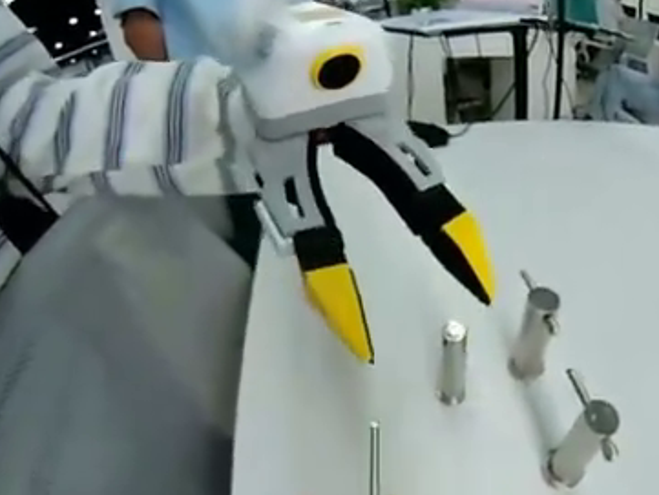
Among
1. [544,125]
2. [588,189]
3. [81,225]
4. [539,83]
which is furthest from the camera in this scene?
[539,83]

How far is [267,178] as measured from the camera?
0.199 metres

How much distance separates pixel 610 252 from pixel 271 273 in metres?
0.319

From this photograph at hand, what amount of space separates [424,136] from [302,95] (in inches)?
14.73

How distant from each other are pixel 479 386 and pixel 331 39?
0.703ft

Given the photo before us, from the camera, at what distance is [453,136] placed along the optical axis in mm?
541

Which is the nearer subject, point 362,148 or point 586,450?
point 586,450

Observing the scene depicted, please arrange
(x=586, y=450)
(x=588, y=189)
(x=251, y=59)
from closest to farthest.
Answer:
(x=586, y=450) → (x=251, y=59) → (x=588, y=189)

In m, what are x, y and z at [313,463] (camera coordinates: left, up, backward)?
(0.012, -0.126, -0.203)

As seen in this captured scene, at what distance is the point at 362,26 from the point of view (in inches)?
6.42

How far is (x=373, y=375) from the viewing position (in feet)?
0.804

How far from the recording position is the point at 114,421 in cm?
19.6

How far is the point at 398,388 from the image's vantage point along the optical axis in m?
0.233

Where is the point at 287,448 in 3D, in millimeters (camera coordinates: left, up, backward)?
(28, -122, -214)

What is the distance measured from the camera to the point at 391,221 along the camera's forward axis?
38.5 cm

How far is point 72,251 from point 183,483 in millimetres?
176

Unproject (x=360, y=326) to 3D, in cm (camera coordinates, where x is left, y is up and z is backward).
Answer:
(-1.4, -3.5, -17.1)

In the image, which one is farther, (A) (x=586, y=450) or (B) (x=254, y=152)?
(B) (x=254, y=152)

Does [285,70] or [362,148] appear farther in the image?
[362,148]

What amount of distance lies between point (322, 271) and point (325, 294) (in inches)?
0.45

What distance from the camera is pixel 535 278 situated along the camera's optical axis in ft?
0.928

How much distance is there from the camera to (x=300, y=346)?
0.919ft
